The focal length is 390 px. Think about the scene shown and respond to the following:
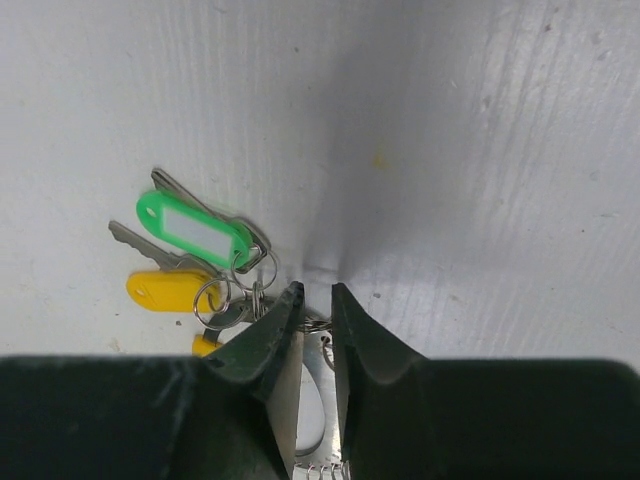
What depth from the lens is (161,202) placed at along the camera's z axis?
0.150 m

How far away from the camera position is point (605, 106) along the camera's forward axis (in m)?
0.103

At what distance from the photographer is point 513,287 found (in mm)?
140

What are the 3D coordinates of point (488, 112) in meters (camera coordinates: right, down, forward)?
(0.047, -0.037, 0.110)

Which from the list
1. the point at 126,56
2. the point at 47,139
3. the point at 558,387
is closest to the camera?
the point at 558,387

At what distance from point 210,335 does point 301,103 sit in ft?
0.402

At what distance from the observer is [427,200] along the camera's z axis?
5.06 inches

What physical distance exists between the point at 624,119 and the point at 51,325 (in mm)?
272

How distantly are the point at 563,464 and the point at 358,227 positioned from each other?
0.113 m

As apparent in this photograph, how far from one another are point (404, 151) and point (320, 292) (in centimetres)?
6.8

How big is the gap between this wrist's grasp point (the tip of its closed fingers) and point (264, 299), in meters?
0.031

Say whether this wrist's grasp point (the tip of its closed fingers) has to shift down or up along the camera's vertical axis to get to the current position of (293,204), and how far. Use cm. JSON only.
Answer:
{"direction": "up", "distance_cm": 3.1}

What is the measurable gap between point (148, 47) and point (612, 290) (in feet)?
0.565

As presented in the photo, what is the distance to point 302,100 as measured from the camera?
119 mm

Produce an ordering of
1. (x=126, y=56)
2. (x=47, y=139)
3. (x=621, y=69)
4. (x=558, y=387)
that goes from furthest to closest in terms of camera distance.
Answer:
(x=47, y=139) → (x=126, y=56) → (x=621, y=69) → (x=558, y=387)

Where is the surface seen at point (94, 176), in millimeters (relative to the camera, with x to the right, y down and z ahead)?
(-90, -26, 152)

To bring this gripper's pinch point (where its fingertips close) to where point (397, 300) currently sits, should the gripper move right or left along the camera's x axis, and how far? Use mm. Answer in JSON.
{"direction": "right", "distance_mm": 31}

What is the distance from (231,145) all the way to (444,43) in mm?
73

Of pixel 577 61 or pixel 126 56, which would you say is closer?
pixel 577 61

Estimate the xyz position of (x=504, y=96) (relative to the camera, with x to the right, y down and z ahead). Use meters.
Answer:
(0.051, -0.040, 0.107)

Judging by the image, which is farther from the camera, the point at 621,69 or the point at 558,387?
the point at 621,69

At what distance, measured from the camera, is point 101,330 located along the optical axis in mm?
209

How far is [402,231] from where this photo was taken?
13.7cm

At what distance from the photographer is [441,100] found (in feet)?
0.364

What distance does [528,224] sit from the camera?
0.126 metres

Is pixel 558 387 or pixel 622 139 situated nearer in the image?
pixel 558 387

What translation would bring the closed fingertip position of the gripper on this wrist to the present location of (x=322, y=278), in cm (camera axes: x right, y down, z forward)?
(0.2, -0.3, 0.7)
